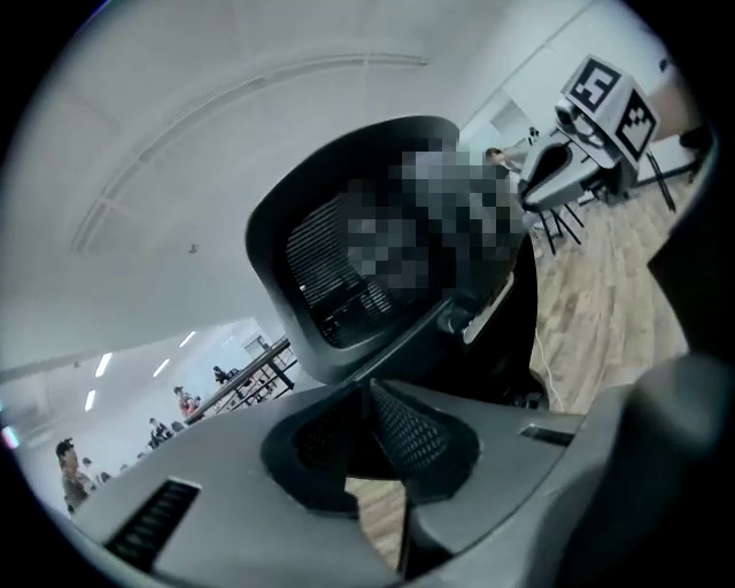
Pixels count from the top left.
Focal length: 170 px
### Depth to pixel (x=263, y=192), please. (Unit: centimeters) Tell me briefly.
Around 231 centimeters.

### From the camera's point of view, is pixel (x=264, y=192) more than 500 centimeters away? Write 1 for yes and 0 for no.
0

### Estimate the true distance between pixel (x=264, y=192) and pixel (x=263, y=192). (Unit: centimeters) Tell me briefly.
My estimate is 2 centimeters.

